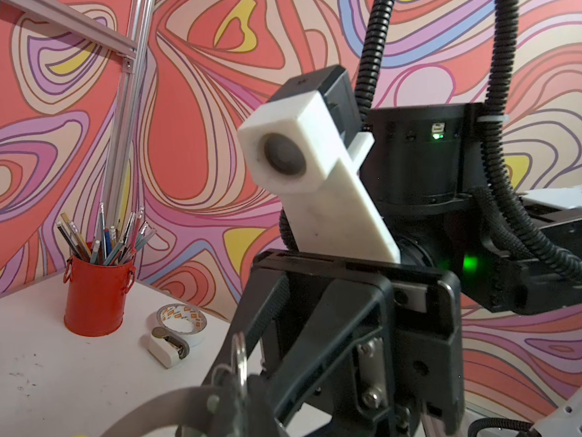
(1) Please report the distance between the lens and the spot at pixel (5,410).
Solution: It's roughly 34.6 centimetres from the lens.
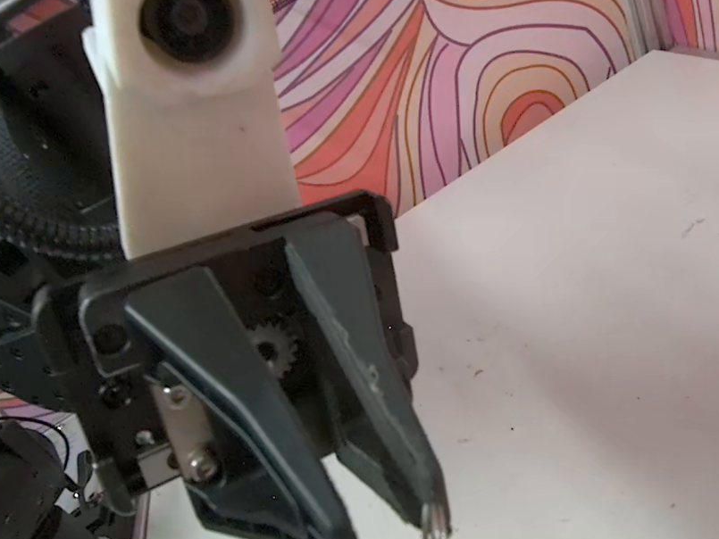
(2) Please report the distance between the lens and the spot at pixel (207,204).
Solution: It's roughly 17.3 centimetres from the lens.
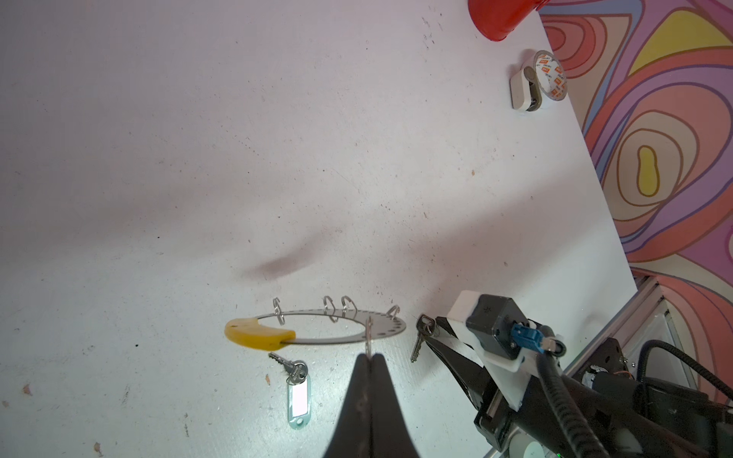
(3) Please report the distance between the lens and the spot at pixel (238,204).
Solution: It's roughly 25.5 centimetres from the lens.
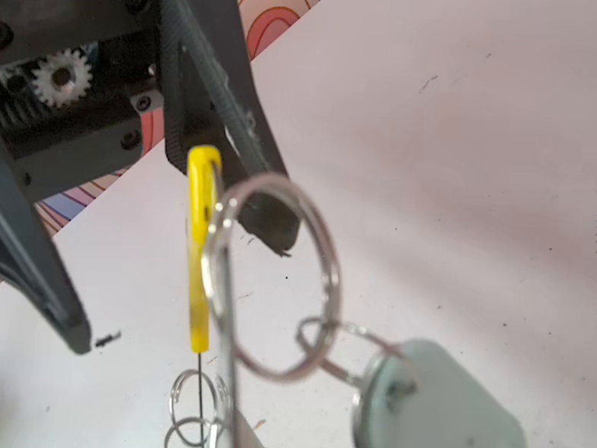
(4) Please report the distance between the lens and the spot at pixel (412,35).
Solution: It's roughly 55.0 centimetres from the lens.
